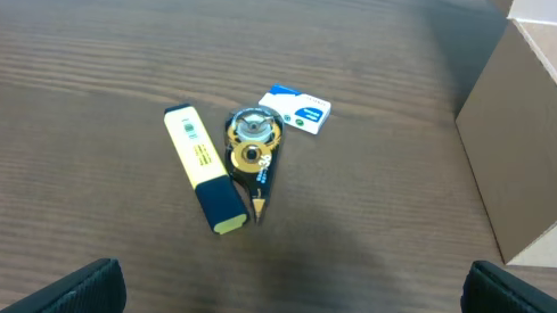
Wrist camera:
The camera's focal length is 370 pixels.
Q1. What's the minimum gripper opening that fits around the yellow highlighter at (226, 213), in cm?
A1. approx. 2.4 cm

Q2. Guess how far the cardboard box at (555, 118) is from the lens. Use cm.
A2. approx. 19.9 cm

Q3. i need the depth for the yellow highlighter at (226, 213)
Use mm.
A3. approx. 233 mm

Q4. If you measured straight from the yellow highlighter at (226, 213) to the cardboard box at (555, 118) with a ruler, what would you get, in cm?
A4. approx. 19.6 cm

